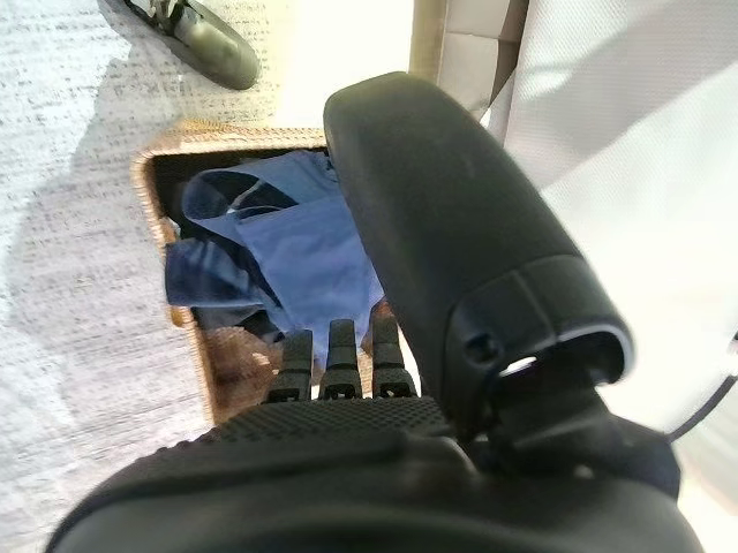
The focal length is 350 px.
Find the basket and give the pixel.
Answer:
[151, 220]

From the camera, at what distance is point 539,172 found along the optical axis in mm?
378

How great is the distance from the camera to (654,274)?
0.403 metres

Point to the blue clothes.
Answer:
[290, 247]
